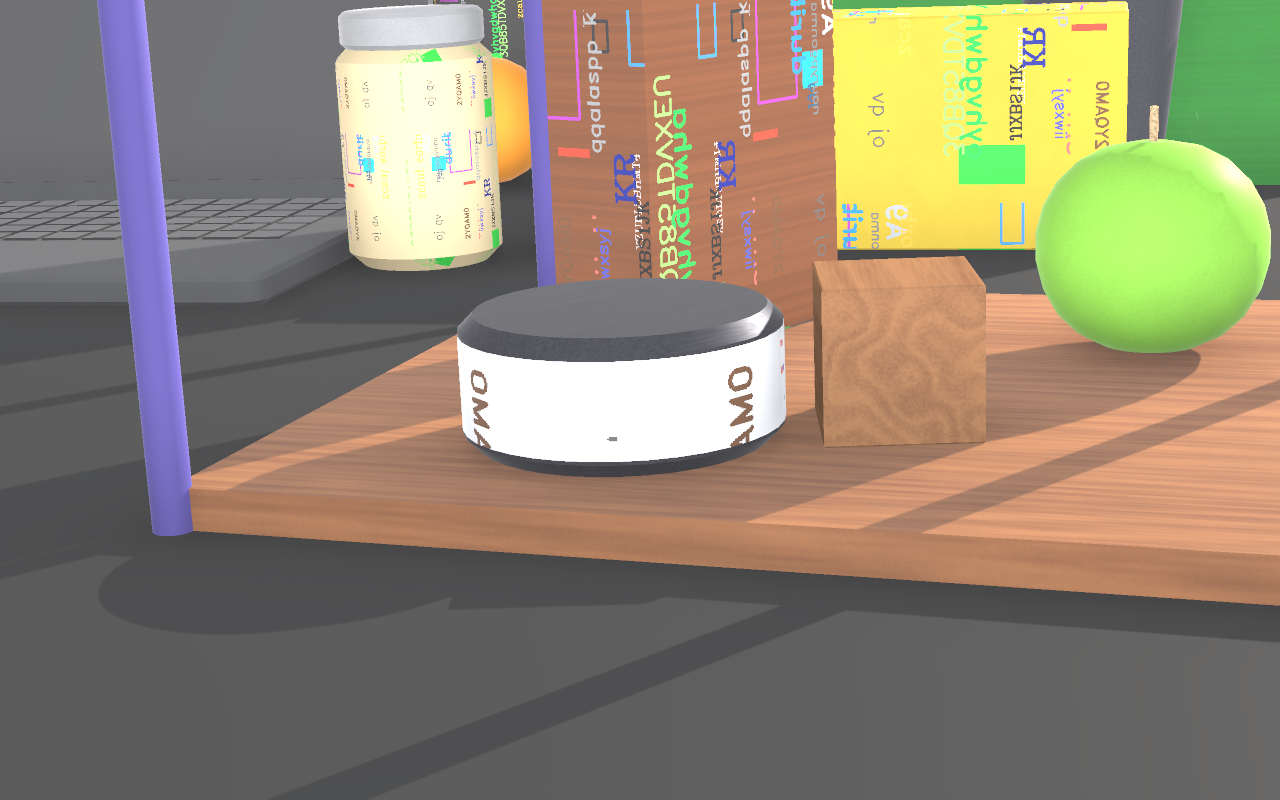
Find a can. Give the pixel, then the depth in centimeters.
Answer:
[622, 376], 48.7 centimeters

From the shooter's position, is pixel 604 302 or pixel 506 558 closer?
pixel 506 558

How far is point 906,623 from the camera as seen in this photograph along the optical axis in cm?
42.2

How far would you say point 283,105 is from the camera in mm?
995

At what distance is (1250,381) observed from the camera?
56.4cm

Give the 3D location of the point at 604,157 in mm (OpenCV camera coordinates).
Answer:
(-11, -72, 601)

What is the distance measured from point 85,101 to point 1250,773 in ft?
2.634

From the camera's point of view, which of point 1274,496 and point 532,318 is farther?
point 532,318

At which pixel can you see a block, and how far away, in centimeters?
(899,352), 50.8 centimeters

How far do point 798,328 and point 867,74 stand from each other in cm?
21.4

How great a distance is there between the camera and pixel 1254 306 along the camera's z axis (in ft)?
2.163

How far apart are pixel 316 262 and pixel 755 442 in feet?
1.242

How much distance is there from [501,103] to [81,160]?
0.706 feet

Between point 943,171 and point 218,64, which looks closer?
point 943,171

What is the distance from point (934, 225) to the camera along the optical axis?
84.3cm

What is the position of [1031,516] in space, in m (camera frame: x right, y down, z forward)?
(0.088, 0.026, 0.453)

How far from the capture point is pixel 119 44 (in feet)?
1.551

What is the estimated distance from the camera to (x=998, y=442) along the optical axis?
0.513m

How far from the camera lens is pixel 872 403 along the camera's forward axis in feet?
1.677
